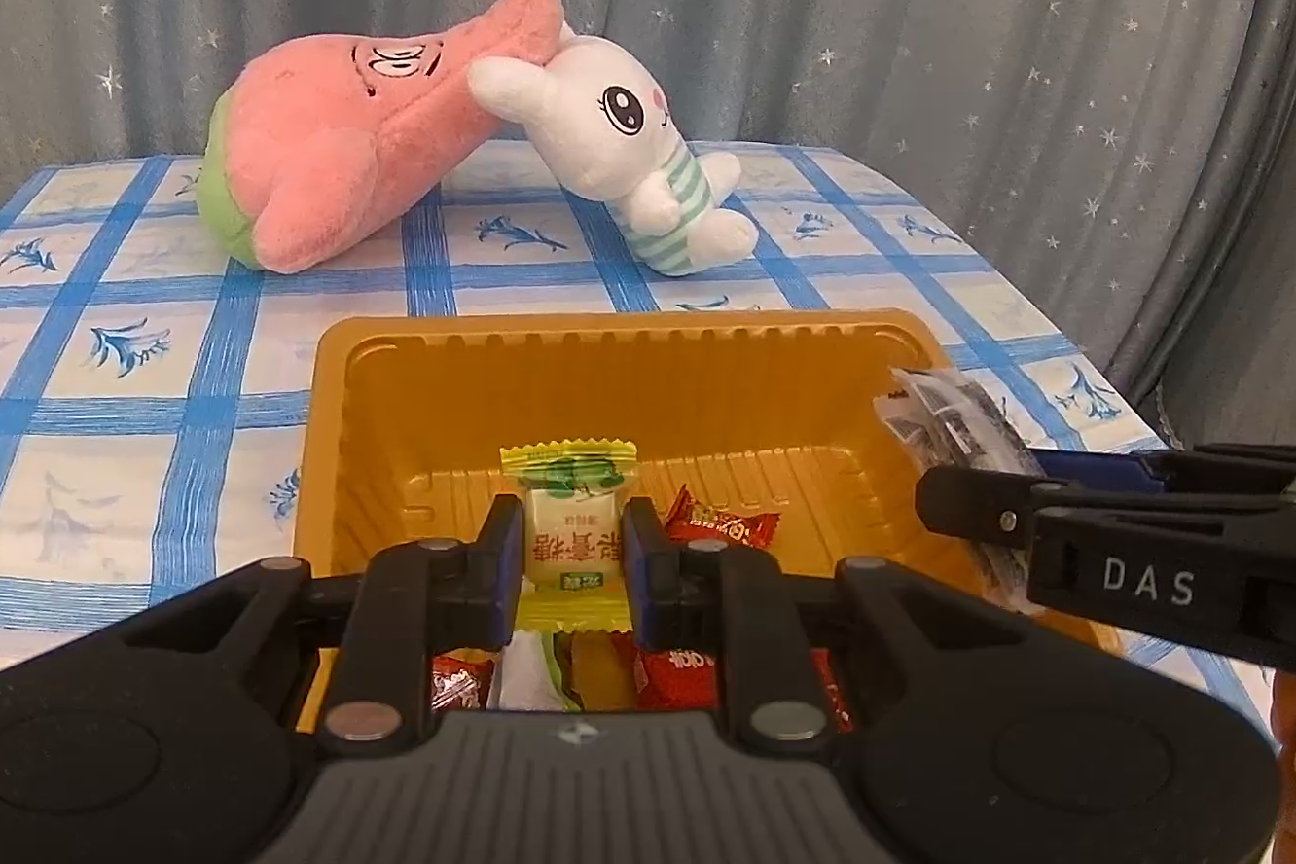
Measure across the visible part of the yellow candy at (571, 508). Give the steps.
Physical size ≈ 4.2 cm
Edges: (568, 439), (578, 629)
Size in the image = √((578 - 568)² + (629 - 439)²) = 190 px
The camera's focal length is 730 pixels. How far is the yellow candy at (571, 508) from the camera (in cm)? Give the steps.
Distance = focal length × physical size / size in the image = 730 × 4.2 / 190 = 16.1 cm
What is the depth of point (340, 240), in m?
0.358
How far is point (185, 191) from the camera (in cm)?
49.6
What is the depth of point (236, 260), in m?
0.408
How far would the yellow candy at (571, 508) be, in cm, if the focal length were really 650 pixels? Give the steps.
Distance = focal length × physical size / size in the image = 650 × 4.2 / 190 = 14.4 cm
